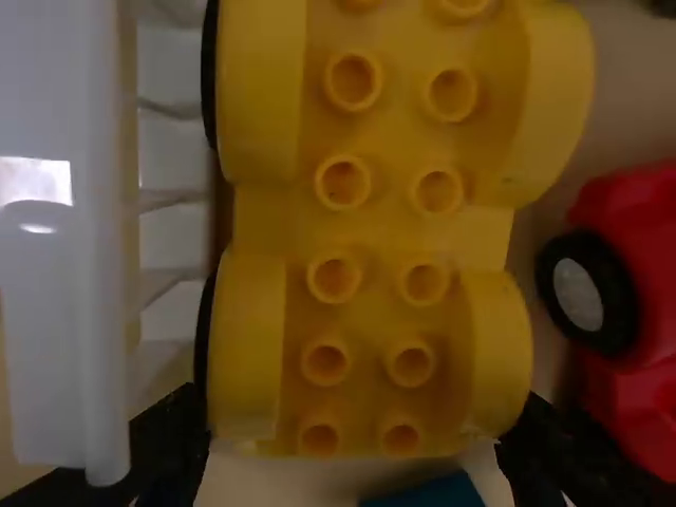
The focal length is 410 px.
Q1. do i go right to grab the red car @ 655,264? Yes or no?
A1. Yes

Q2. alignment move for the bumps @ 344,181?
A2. To point right at the bumps @ 344,181, I need to shift 1 millimetre to the left and 54 millimetres up.

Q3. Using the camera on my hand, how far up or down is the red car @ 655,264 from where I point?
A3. In the gripper's frame, the red car @ 655,264 sits relative to its pointing line, up or down, at 37 millimetres up.

